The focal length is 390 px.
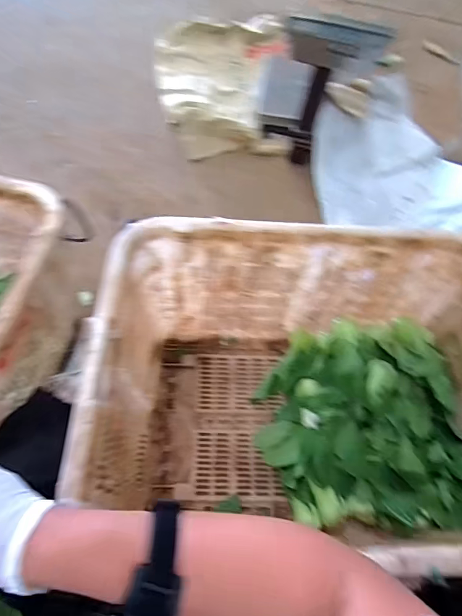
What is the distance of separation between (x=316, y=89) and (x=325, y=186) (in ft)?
0.83

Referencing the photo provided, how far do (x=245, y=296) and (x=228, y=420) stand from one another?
259mm

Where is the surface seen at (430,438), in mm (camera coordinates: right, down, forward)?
(379, 248, 731)

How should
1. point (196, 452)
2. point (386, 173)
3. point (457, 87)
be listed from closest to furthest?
point (196, 452)
point (386, 173)
point (457, 87)

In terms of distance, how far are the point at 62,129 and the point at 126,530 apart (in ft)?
3.79

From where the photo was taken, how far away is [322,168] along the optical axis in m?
1.11

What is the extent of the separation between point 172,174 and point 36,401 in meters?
0.80

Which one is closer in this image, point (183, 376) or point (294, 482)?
point (294, 482)

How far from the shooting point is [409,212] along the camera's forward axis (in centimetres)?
108.2

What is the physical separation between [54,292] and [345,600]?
2.019 feet

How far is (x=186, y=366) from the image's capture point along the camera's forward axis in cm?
84.2

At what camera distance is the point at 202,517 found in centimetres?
26.4

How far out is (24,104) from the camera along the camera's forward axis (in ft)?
3.62

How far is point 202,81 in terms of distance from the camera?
1.28 meters

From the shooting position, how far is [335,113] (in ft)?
3.60

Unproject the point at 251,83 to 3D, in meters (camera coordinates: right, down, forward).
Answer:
(0.069, -0.771, 1.323)

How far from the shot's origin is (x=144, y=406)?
0.71 meters

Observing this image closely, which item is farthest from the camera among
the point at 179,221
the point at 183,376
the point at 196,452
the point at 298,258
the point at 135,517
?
the point at 183,376

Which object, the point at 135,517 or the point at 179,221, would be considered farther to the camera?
the point at 179,221

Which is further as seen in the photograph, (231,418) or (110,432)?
(231,418)

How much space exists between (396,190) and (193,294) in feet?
2.40

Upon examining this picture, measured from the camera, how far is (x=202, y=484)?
72.8 centimetres

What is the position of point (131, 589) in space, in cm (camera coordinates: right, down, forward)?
(-6.2, 17.6, 24.0)
